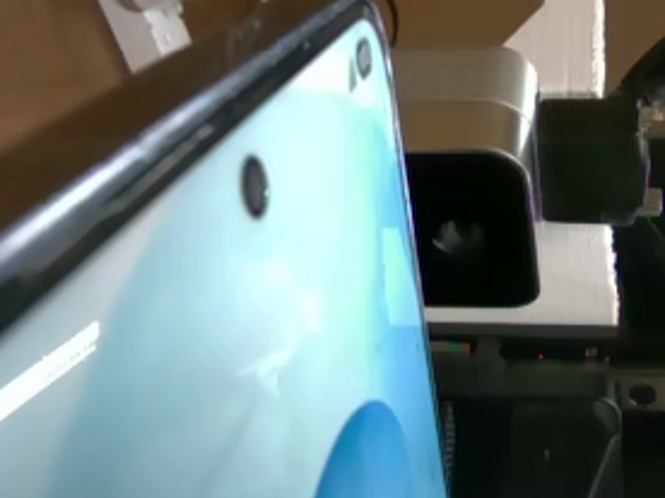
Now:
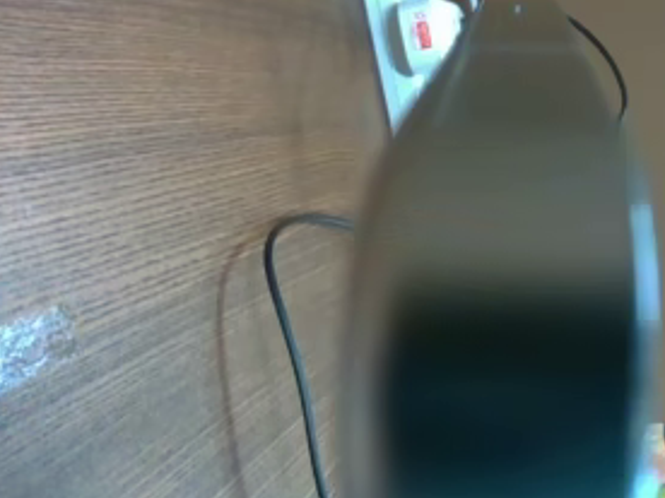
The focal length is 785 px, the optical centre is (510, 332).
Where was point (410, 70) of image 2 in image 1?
[136, 5]
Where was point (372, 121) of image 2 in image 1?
[100, 69]
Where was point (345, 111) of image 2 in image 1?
[53, 66]
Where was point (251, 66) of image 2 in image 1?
out of view
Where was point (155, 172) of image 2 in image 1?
out of view
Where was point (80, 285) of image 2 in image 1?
out of view
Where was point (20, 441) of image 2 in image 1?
out of view
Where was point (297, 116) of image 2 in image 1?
out of view
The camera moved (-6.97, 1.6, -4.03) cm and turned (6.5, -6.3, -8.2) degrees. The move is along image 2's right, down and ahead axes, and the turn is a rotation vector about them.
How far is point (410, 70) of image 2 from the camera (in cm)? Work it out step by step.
Match in image 1: (136, 5)
Lens distortion: small
Without the rotation = (136, 5) rotated by (-6.5, 6.3, 8.2) degrees = (289, 76)
Disparity in x = 289 - 410 = -121 px
Pixels from centre = 289 - 510 = -221 px
Depth = (focal length * move right - pixels from centre * move ahead) / disparity = (785 * (-6.97) - (-221) * (-4.03)) / (-121) = (-5471.45 - 890.63) / (-121) = -6362.08 / (-121) = 52.6 cm
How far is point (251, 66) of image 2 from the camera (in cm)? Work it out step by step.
Match in image 1: out of view, so can't triangulate
Estimated depth ≈ 37.2 cm
